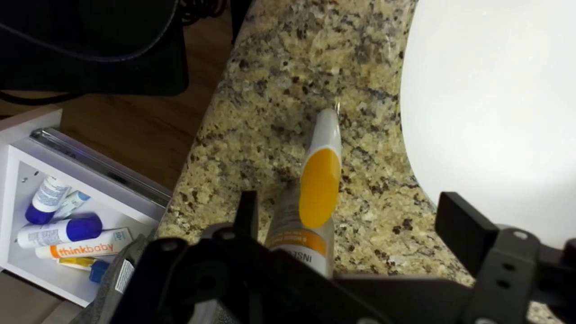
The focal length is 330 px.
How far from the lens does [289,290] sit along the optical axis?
82 millimetres

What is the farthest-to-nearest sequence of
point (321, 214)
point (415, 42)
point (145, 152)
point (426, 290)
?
1. point (145, 152)
2. point (415, 42)
3. point (321, 214)
4. point (426, 290)

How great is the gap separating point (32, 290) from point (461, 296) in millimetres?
1920

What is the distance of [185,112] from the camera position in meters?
1.294

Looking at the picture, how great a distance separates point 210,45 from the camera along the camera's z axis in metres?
1.167

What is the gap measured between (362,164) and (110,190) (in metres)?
0.353

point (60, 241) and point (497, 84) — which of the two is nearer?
point (497, 84)

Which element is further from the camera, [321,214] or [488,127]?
[488,127]

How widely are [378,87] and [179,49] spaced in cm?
24.1

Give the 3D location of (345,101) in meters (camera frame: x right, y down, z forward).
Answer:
(0.047, -0.051, 0.268)

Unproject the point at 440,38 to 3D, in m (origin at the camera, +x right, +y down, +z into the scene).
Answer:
(0.111, -0.092, 0.241)

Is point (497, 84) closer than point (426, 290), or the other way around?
point (426, 290)

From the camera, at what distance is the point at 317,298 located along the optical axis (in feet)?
0.258

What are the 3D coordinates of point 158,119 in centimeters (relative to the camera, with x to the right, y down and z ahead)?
(-51.9, -17.5, 132.1)

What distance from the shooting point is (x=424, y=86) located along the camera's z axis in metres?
0.258

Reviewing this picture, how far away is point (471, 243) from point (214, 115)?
8.77 inches

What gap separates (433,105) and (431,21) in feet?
0.207

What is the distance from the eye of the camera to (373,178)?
0.295 m

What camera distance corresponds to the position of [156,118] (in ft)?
4.330

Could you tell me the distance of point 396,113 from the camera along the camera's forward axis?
267 mm

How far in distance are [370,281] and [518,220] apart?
0.273 meters

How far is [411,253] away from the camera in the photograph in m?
0.322

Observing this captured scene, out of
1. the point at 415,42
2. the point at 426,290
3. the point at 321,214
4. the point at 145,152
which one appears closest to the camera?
the point at 426,290
